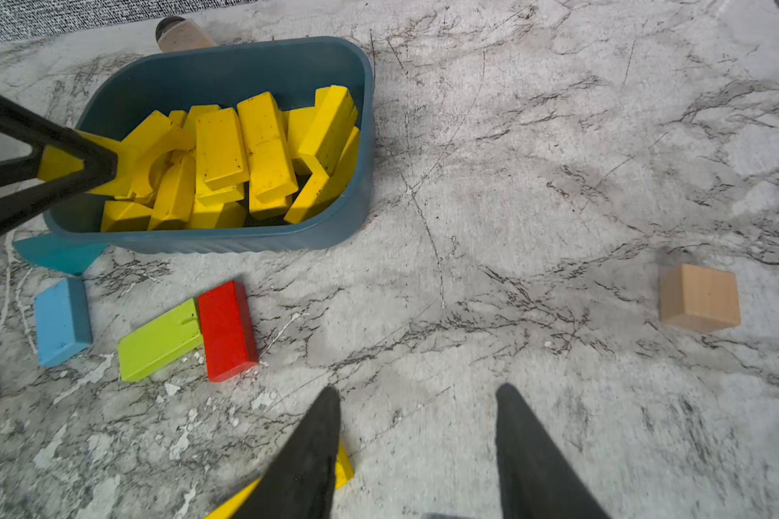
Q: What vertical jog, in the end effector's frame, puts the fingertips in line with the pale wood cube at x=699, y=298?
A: down by 0.050 metres
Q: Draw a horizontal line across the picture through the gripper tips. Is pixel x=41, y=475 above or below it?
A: below
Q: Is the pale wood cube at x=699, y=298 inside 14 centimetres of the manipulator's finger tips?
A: nope
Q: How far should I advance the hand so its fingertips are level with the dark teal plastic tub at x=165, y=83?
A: roughly 0.267 metres
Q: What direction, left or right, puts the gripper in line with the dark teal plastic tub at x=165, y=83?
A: left
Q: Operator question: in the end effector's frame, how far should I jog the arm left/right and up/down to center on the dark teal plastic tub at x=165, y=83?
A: left by 0.232 metres / up by 0.042 metres
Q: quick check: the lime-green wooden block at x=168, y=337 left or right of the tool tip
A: left
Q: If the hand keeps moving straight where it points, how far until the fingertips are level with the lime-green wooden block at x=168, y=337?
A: roughly 0.126 metres
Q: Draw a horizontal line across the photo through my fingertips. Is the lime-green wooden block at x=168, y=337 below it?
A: nope
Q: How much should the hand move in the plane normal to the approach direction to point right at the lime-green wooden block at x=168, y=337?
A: left by 0.183 metres / down by 0.104 metres
